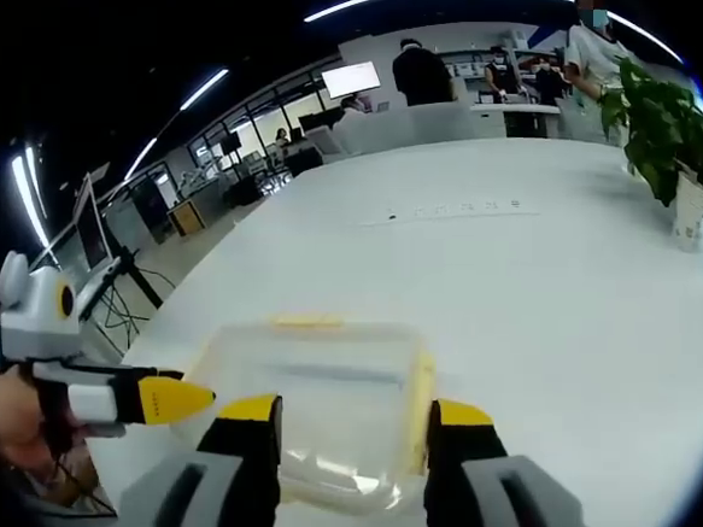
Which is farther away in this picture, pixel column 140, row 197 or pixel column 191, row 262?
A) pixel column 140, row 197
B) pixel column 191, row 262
A)
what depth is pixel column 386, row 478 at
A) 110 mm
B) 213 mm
A)
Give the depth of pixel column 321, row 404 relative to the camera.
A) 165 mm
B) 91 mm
A)
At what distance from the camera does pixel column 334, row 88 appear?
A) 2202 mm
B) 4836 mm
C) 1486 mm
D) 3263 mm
A)
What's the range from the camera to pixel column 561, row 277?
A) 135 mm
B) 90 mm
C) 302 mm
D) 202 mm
D)
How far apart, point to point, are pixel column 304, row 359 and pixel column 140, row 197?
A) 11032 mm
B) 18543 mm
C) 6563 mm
C)
